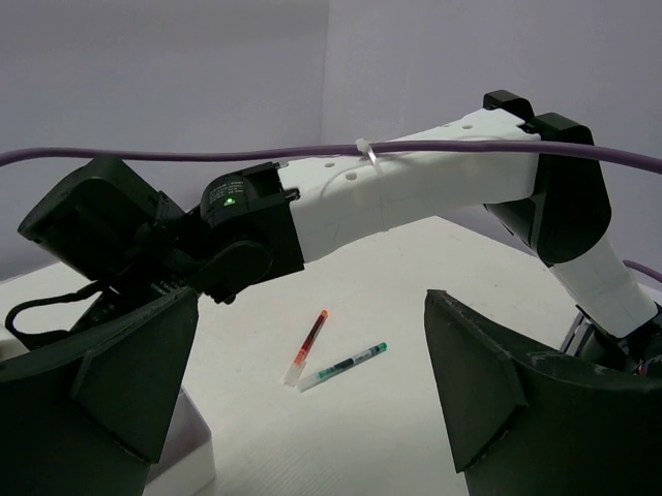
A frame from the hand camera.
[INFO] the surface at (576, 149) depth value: 253 mm
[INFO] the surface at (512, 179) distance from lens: 287 mm
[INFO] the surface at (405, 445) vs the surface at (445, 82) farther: the surface at (445, 82)
